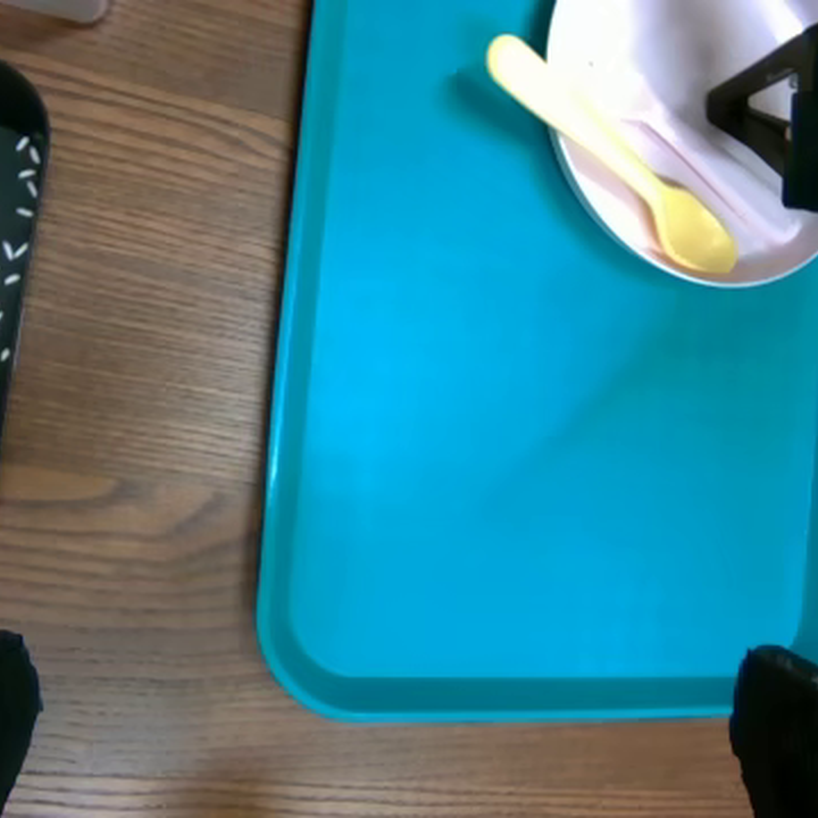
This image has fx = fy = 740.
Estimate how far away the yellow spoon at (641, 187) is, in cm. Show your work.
Actual span ≈ 15.5 cm
Edge pixels: (495, 40), (726, 272)
Span in pixels = √((726 − 495)² + (272 − 40)²) = 327 px
Distance from the camera = focal length × actual span ÷ span in pixels = 740 × 15.5 ÷ 327 = 35.1 cm
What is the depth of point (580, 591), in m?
0.353
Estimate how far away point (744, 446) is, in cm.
37.9
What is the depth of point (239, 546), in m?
0.311
